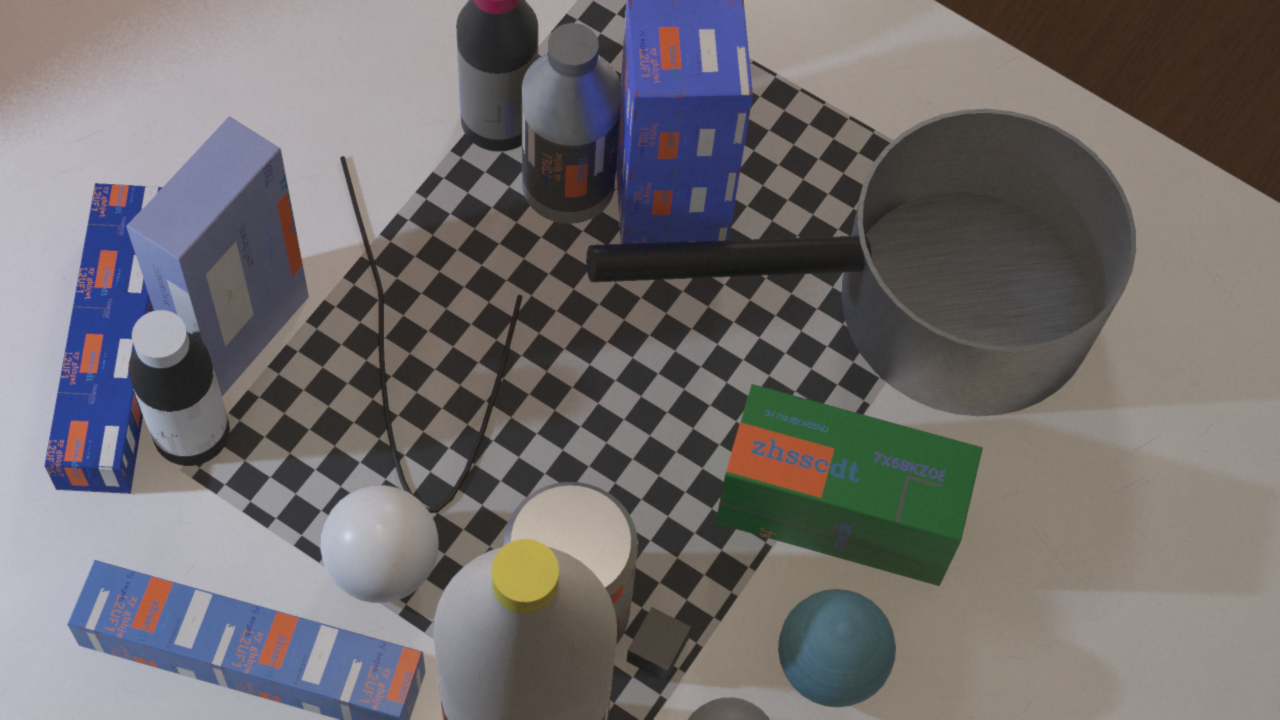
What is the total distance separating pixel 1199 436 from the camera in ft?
4.449

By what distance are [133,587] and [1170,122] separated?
1.704 meters

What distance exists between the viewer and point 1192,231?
142.4 centimetres

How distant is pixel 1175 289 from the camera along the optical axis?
140.3 cm

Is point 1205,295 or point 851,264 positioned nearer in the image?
point 851,264

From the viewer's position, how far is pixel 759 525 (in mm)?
1297

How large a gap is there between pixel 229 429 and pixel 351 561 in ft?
0.487

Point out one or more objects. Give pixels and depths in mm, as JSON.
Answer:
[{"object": "box", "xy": [101, 353], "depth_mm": 1305}, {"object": "pot", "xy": [954, 256], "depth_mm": 1401}]

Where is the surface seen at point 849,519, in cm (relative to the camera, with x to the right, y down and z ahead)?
(12.2, 9.3, 125.3)

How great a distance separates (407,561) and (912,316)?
32.9 cm

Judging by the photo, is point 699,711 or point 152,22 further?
point 152,22

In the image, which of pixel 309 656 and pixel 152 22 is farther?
pixel 152 22

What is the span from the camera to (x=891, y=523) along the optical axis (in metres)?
1.242

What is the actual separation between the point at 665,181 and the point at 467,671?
15.97 inches

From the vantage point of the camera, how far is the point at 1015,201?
1419 mm

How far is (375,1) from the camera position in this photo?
4.843 feet

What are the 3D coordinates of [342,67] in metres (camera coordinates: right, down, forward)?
(-0.200, -0.197, 1.451)

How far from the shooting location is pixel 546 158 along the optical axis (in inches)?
52.72
